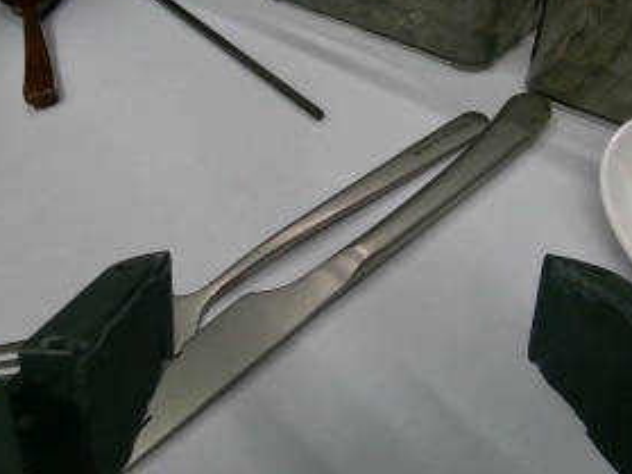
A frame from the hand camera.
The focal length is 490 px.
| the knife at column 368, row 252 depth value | 15.6 cm |
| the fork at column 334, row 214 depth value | 17.1 cm |
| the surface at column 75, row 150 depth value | 21.6 cm |
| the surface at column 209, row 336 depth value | 14.3 cm |
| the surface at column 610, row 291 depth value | 7.5 cm |
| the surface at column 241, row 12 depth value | 28.7 cm |
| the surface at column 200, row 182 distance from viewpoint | 19.2 cm |
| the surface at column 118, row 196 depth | 19.3 cm |
